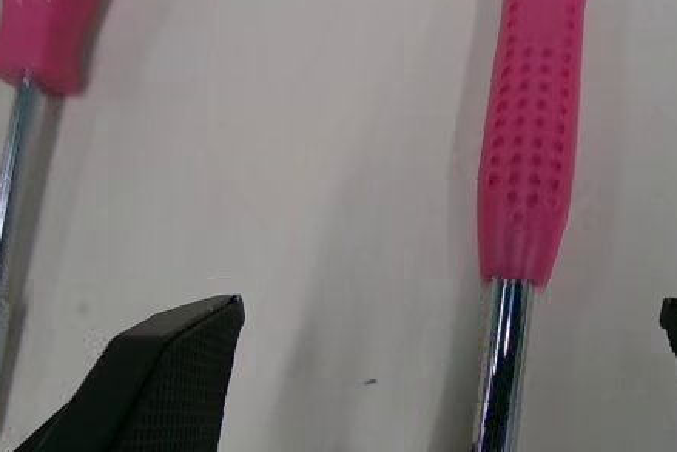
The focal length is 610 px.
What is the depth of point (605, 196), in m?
0.144
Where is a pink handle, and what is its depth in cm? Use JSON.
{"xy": [532, 116], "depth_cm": 13.9}
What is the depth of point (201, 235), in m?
0.148
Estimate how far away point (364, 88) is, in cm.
15.6
